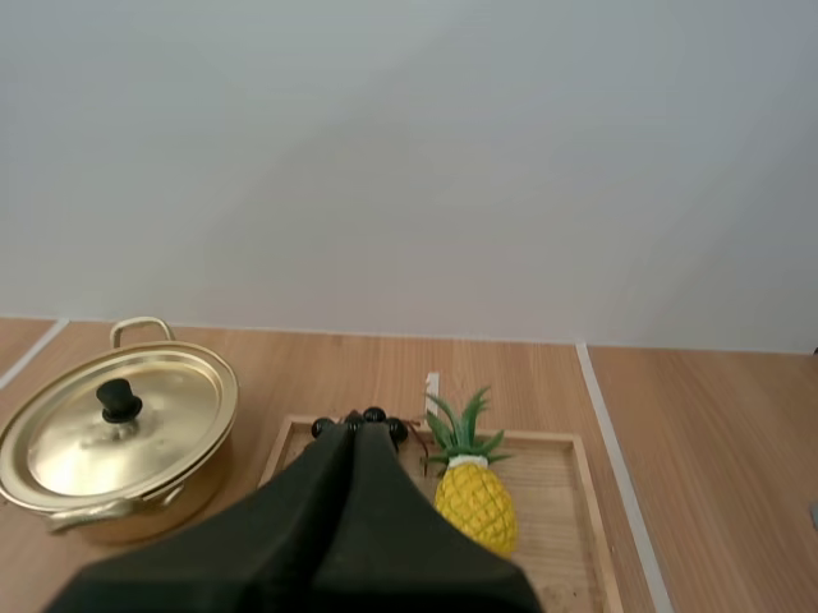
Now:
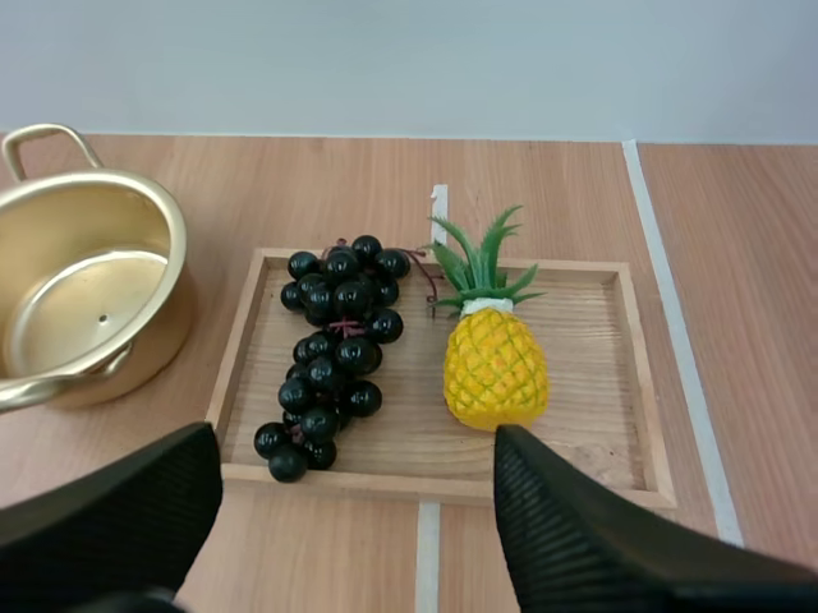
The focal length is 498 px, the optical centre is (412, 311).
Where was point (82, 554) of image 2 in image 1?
on the gripper
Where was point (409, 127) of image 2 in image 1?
[410, 328]
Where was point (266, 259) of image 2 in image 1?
[293, 424]
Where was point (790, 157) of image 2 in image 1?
[706, 359]
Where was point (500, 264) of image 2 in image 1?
[479, 432]
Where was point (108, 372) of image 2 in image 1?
[164, 504]
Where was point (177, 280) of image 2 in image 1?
[229, 432]
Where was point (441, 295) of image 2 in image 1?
[432, 456]
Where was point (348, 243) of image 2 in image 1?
[359, 412]
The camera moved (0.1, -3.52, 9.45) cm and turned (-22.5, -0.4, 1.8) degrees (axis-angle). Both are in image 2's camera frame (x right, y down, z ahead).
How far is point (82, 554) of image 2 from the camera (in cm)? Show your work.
Match in image 1: it moves with the camera, so can't triangulate
Depth by eye ≈ 7.0 cm
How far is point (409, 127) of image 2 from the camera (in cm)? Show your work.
Match in image 1: (410, 328)
Lens distortion: small
Without the rotation = (410, 328) rotated by (22.5, 0.4, -1.8) degrees = (411, 124)
Disparity in y = 124 − 127 = -3 px, too small to triangulate
Depth by eye ≈ 43.5 cm
